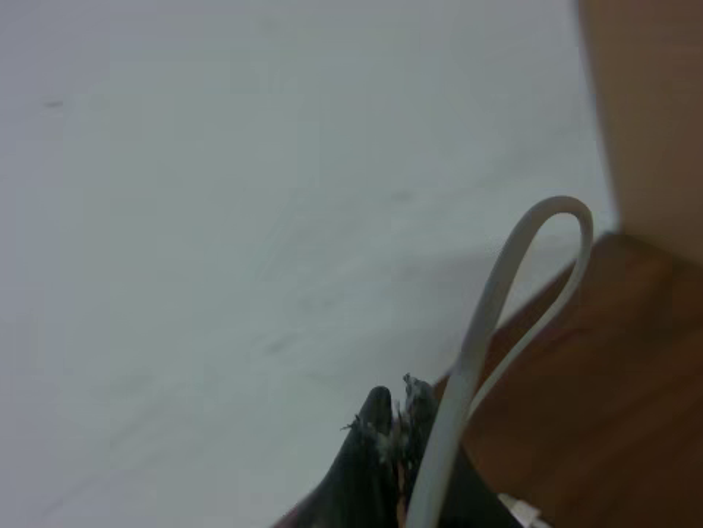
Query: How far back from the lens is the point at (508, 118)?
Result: 32.5 cm
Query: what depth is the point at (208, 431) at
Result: 32.2 cm
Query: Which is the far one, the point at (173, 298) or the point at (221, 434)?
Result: the point at (221, 434)
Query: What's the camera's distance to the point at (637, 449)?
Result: 28.7 cm
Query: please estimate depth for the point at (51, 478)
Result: 29.0 cm
